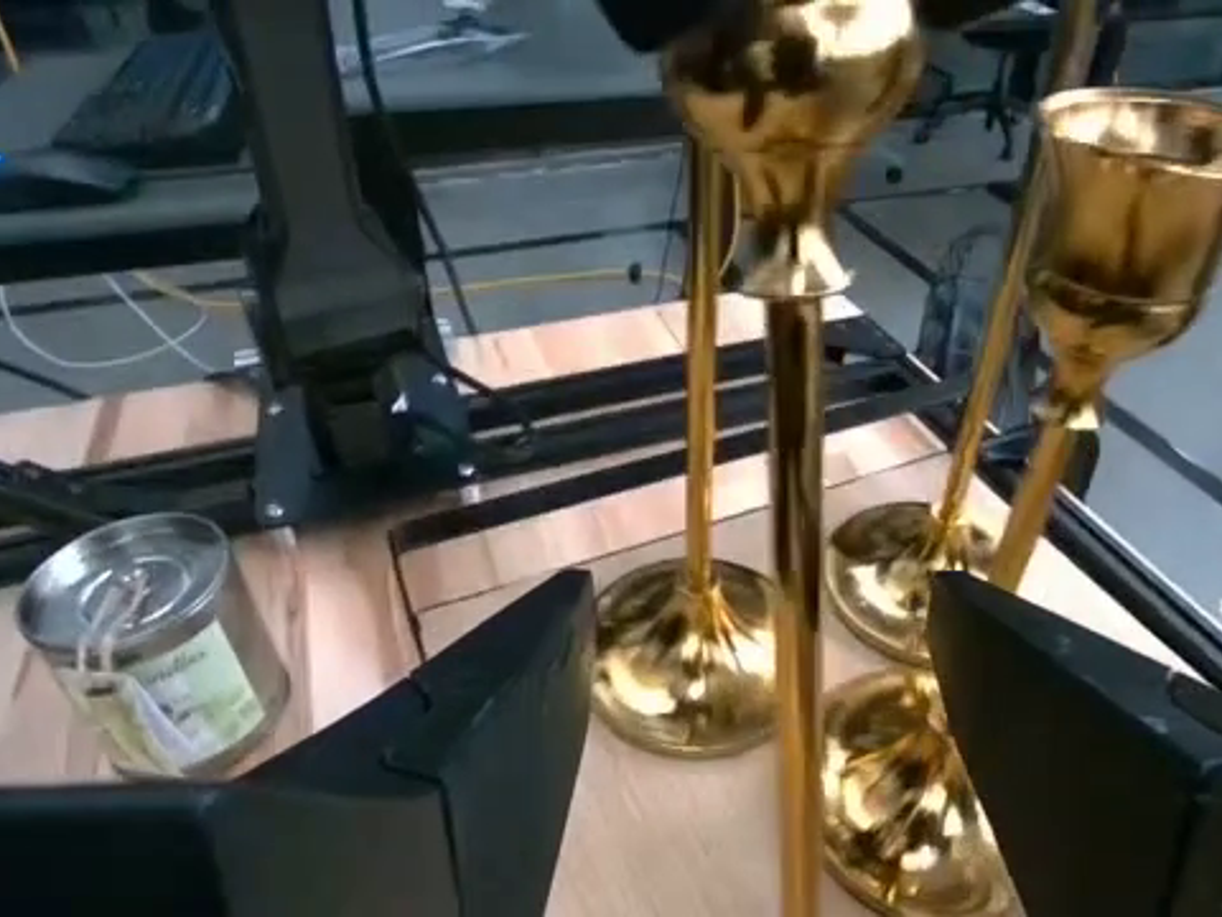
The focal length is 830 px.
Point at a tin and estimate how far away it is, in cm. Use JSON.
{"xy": [136, 615], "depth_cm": 31.3}
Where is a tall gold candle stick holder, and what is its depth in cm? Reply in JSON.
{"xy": [686, 612], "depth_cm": 22.1}
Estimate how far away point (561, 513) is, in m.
0.50
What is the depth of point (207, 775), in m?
0.37
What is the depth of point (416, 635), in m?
0.42
